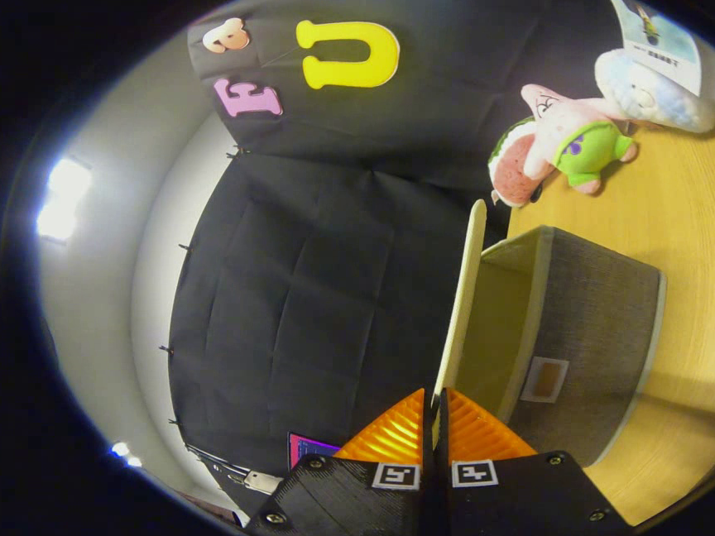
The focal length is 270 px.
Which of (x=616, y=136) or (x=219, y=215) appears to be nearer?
(x=616, y=136)

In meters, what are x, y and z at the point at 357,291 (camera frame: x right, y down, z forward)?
(0.000, 0.104, 1.057)

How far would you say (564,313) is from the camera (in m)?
0.14

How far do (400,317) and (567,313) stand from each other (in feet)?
2.89

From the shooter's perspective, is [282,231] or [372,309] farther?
[282,231]

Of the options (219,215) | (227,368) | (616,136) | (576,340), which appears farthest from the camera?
(219,215)

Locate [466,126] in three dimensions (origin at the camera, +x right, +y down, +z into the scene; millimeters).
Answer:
(277, -474, 637)

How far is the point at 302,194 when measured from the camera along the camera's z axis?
4.036 feet

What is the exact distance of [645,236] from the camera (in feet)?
0.57

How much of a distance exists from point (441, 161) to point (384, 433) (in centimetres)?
97.0

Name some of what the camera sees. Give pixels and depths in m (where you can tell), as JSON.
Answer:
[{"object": "black cloth wall", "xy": [309, 287], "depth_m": 1.096}, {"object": "grey fabric storage box", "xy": [599, 337], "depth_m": 0.133}, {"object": "wooden table", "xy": [707, 221]}]

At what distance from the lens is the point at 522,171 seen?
444 mm

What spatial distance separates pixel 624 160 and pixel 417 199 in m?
0.91

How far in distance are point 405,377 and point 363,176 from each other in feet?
3.27

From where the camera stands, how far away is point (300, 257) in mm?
1141

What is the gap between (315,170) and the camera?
4.096 feet

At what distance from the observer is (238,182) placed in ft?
4.48

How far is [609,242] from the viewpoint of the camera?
24.6 cm
